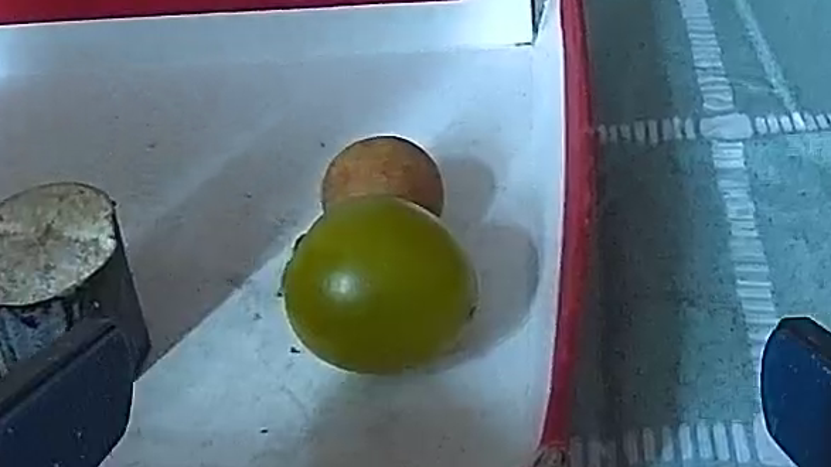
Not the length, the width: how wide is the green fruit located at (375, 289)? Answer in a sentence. A gripper closing on the green fruit located at (375, 289) needs an opening of about 3.4 cm.
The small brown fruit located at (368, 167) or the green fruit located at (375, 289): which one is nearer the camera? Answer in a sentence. Measured from the camera, the closer of the small brown fruit located at (368, 167) and the green fruit located at (375, 289) is the green fruit.
